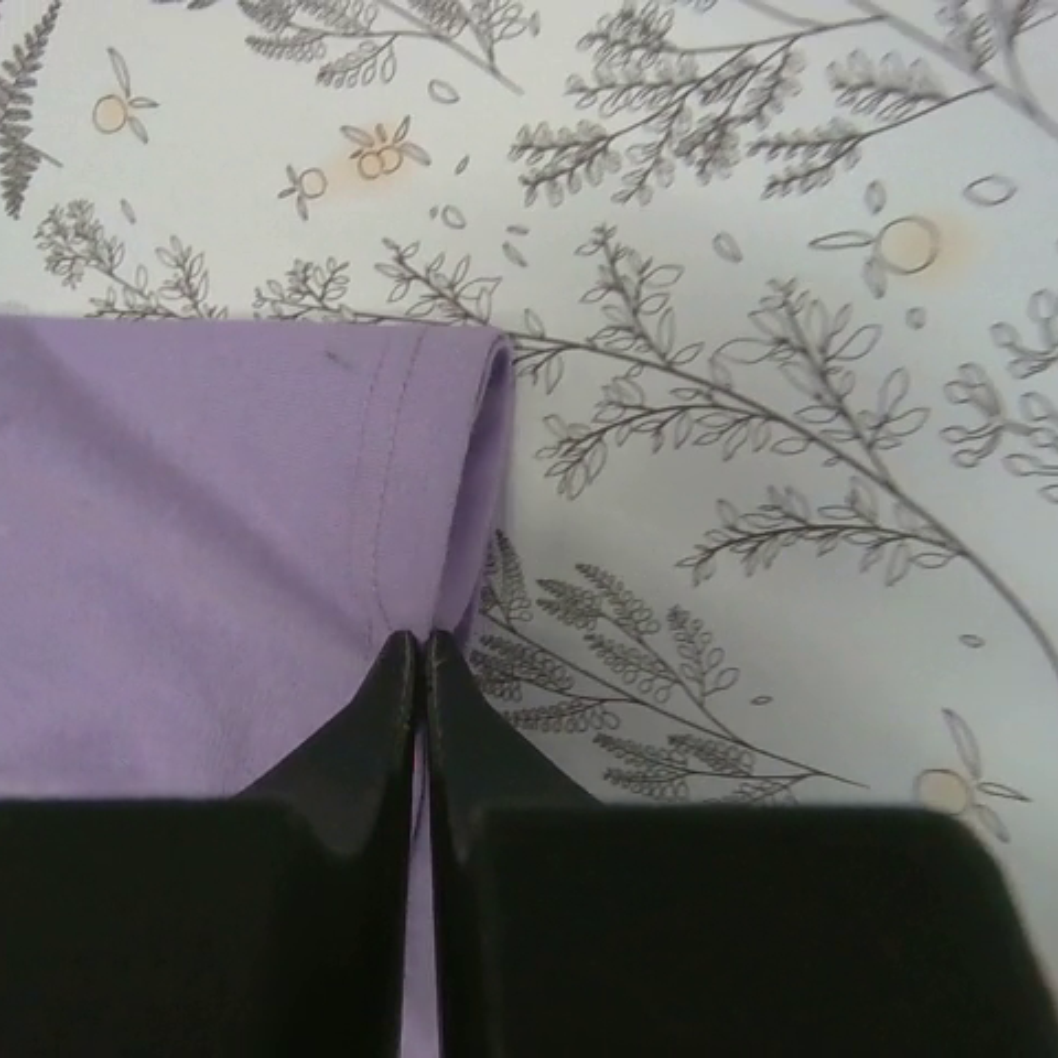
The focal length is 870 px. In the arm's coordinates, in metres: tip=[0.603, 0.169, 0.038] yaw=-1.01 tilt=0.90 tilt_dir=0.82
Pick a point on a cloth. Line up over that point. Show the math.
Cloth: pixel (45, 556)
Spot straight below the gripper: (452, 637)
Error right in the image ~ -0.088 m
Error up in the image ~ 0.015 m
Image right, in the arm's axes = (cos(yaw), sin(yaw)) = (cos(-1.01), sin(-1.01)) = (0.532, -0.847)
Image up, in the arm's axes = (-sin(yaw), cos(yaw)) = (0.847, 0.532)
Move = error right * image right + error up * image up = -0.088 * (0.532, -0.847) + 0.015 * (0.847, 0.532) = (-0.034, 0.083) m
Target = tip + move = (0.603, 0.169) + (-0.034, 0.083) = (0.569, 0.252) m
Distance to move = sqrt((-0.034)**2 + 0.083**2) = 0.090 m
Lined up before moving (within 0.02 m)? 0.090 >= 0.02, so no
